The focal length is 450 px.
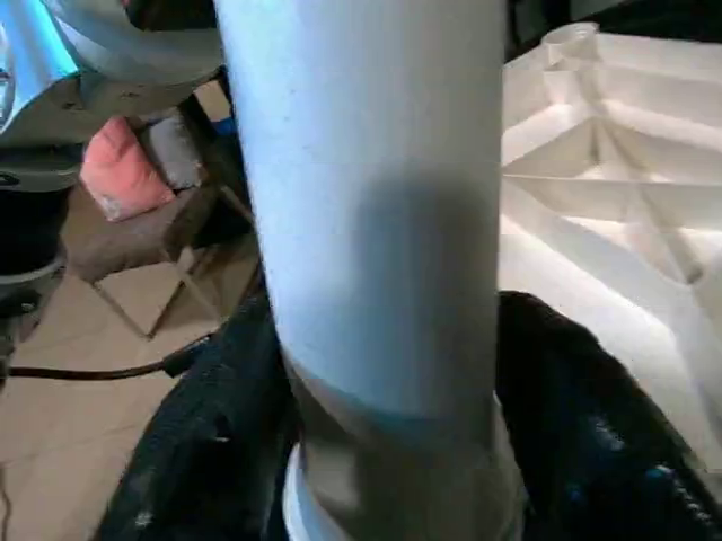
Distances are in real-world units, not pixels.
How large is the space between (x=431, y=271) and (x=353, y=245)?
0.012m

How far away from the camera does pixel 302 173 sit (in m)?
0.061

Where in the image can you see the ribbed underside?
[609,224]

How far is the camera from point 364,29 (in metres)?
0.053

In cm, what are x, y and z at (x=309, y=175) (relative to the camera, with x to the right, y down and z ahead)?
(-0.7, -1.4, 6.1)

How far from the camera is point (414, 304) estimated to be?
0.215 feet

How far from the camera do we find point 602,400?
0.220 ft

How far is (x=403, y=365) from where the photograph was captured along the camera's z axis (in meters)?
0.068

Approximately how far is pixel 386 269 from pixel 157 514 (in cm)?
4.2

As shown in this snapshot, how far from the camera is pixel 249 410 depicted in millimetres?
68

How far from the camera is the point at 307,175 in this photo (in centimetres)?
6.1

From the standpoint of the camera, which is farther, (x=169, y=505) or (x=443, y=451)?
(x=443, y=451)

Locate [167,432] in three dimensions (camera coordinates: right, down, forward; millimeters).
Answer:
(-27, 21, 63)

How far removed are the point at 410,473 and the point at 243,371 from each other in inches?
1.33

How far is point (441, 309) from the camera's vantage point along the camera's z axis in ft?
0.220
